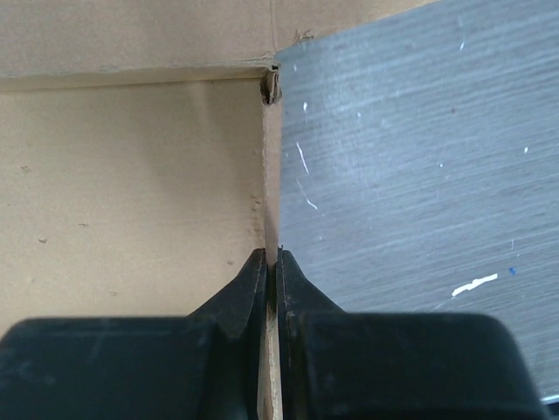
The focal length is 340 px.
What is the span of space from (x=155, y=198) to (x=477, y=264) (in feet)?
0.65

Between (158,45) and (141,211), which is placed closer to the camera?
(158,45)

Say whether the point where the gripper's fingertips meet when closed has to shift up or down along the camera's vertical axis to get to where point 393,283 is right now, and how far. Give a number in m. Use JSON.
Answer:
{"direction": "down", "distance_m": 0.026}

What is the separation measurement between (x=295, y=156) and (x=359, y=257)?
7.5 centimetres

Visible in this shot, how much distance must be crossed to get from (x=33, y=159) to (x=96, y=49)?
2.45 inches

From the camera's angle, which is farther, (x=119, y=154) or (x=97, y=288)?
(x=97, y=288)

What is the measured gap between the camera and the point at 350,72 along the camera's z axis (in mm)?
153

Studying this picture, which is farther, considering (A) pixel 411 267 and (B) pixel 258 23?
(A) pixel 411 267

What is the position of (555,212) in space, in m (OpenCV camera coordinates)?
(0.169, -0.001, 0.205)

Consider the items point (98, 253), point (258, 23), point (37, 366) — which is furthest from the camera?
point (98, 253)

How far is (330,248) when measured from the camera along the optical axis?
0.20 meters

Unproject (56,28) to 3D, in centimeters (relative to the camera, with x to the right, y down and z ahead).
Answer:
(-8.8, -7.5, 13.7)

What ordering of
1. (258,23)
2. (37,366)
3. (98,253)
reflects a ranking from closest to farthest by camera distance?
(37,366) → (258,23) → (98,253)

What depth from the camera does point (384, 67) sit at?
154 mm

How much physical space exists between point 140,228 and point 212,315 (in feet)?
0.39

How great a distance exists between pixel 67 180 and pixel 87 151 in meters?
0.02

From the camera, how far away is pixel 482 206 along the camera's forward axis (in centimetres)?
19.6

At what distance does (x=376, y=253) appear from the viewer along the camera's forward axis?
7.97 inches

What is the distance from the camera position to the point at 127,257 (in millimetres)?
189

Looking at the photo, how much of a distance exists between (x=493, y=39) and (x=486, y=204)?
0.287ft

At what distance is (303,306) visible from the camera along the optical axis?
0.08m

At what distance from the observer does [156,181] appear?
0.17 meters

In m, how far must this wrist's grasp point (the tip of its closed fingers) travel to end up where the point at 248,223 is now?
0.04

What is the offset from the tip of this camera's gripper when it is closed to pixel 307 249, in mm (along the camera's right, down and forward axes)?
(20, 2, 46)

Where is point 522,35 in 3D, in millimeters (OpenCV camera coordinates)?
(113, -81, 155)

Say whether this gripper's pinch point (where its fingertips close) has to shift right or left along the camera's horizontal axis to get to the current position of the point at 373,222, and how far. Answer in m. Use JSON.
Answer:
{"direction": "right", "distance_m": 0.057}

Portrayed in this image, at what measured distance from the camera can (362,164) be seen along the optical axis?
0.574 ft
